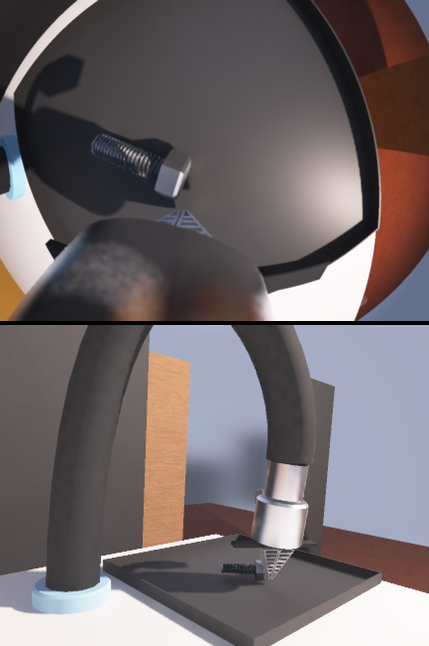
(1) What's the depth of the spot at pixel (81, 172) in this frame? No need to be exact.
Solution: 0.11 m.
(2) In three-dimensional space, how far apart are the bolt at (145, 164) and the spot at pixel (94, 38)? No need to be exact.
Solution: 0.13 m.
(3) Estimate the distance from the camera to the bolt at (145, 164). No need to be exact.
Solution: 0.09 m.
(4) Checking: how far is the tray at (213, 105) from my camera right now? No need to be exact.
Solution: 0.10 m.
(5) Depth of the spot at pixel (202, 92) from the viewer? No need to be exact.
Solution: 0.10 m.
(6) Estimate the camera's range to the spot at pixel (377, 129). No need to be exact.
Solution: 0.79 m.
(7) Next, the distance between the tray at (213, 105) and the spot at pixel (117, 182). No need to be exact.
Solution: 0.09 m.
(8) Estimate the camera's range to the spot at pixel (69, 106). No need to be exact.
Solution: 0.10 m.
